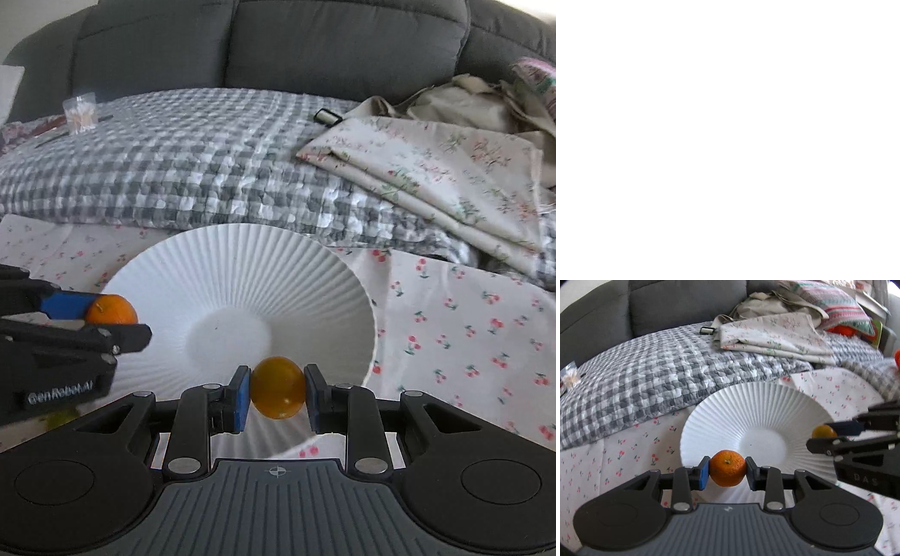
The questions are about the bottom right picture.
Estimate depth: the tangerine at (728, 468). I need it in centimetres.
12.3 centimetres
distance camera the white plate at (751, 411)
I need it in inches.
9.7 inches
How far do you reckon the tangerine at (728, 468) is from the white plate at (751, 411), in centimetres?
13.6 centimetres
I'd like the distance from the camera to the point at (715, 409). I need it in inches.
9.2 inches
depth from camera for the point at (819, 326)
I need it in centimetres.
43.3 centimetres
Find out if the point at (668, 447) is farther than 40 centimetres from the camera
nope
